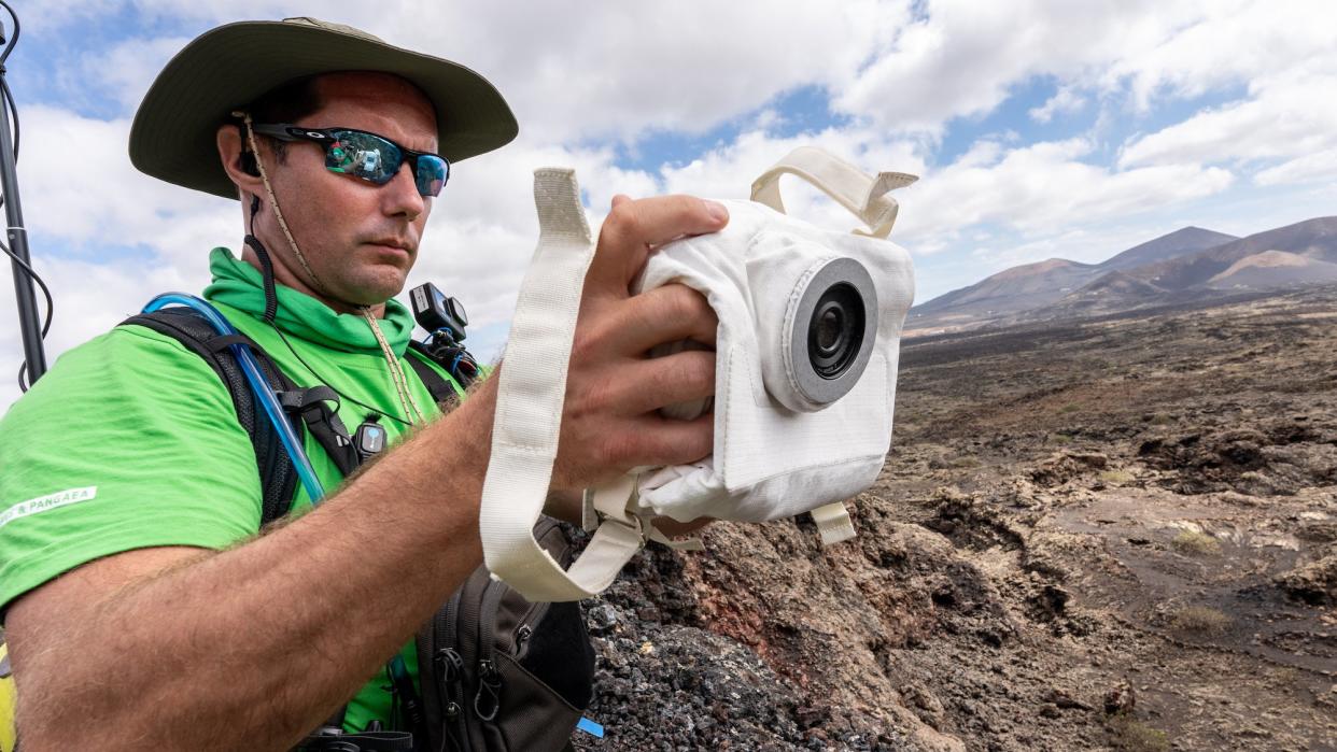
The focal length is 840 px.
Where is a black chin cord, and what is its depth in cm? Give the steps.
Position in the image: (264, 266)
Edges: (252, 197), (272, 322)
Size in the image = sqrt((272 - 252)^2 + (322 - 197)^2) = 127 px
True size: about 9.3 cm
Distance = focal length * true size / size in the image = 840 * 9.3 / 127 = 61.5 cm
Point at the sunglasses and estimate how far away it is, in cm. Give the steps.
Position in the image: (366, 155)
Edges: (253, 125), (449, 178)
Size in the image = sqrt((449 - 253)^2 + (178 - 125)^2) = 203 px
True size: about 16.4 cm
Distance = focal length * true size / size in the image = 840 * 16.4 / 203 = 67.9 cm
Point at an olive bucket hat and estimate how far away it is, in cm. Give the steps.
Position in the image: (280, 62)
Edges: (141, 103), (491, 84)
Size in the image = sqrt((491 - 141)^2 + (103 - 84)^2) = 351 px
True size: about 28.2 cm
Distance = focal length * true size / size in the image = 840 * 28.2 / 351 = 67.5 cm
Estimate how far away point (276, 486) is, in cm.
48.6
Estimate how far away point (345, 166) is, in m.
0.662
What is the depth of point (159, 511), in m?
0.401
